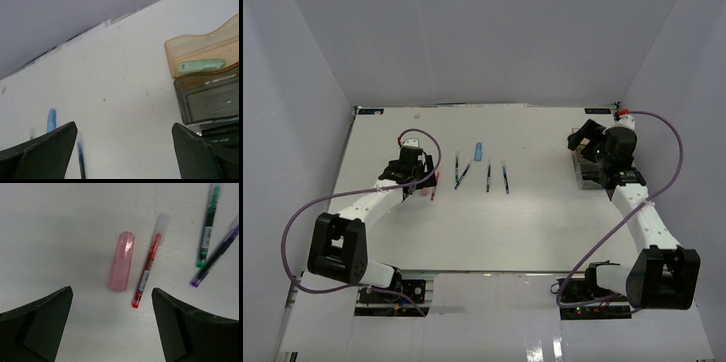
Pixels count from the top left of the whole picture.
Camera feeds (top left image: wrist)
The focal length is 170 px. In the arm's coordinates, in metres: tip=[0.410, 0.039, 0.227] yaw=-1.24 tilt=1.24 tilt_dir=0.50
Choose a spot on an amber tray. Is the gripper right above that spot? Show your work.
Amber tray: pixel (219, 39)
Spot straight below the gripper: (176, 146)
Gap right in the picture ≈ 0.100 m
Gap up in the picture ≈ 0.196 m
Picture right, in the arm's axes = (cos(yaw), sin(yaw)) = (cos(-1.24), sin(-1.24)) = (0.325, -0.946)
Picture up, in the arm's axes = (-sin(yaw), cos(yaw)) = (0.946, 0.325)
Move = gap right × picture right + gap up × picture up = 0.100 × (0.325, -0.946) + 0.196 × (0.946, 0.325) = (0.218, -0.031) m
Goal = tip + move = (0.410, 0.039) + (0.218, -0.031) = (0.628, 0.008) m
Length of the move = √(0.218² + (-0.031)²) = 0.220 m
Lined up (within 0.02 m)? 0.220 ≥ 0.02, so no
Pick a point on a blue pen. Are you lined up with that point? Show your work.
Blue pen: pixel (81, 166)
Spot straight below the gripper: (176, 146)
Gap right in the picture ≈ -0.225 m
Gap up in the picture ≈ -0.040 m
Picture right, in the arm's axes = (cos(yaw), sin(yaw)) = (cos(-1.24), sin(-1.24)) = (0.325, -0.946)
Picture up, in the arm's axes = (-sin(yaw), cos(yaw)) = (0.946, 0.325)
Move = gap right × picture right + gap up × picture up = -0.225 × (0.325, -0.946) + (-0.040) × (0.946, 0.325) = (-0.111, 0.200) m
Goal = tip + move = (0.410, 0.039) + (-0.111, 0.200) = (0.299, 0.239) m
Length of the move = √((-0.111)² + 0.200²) = 0.229 m
Lined up (within 0.02 m)? 0.229 ≥ 0.02, so no
